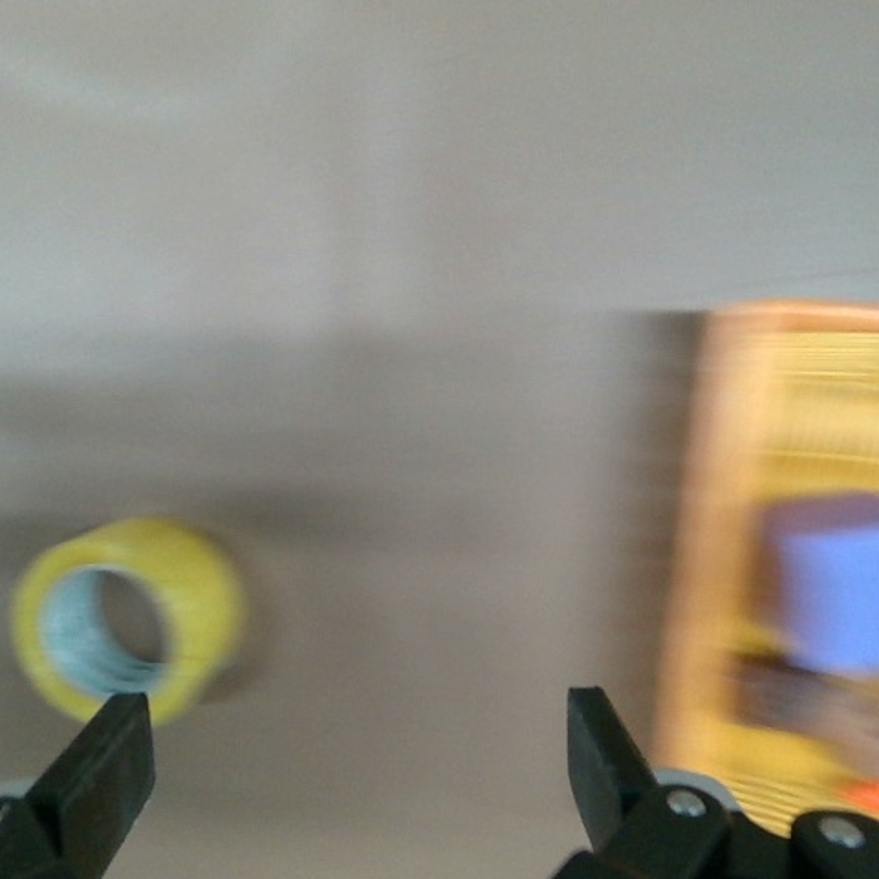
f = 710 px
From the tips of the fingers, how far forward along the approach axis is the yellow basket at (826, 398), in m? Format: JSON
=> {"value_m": 0.180}
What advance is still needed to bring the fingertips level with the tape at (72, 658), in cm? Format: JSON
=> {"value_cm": 20.9}
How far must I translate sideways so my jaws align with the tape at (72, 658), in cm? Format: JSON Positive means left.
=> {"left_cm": 16.9}
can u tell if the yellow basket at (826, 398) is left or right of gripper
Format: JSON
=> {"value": "right"}
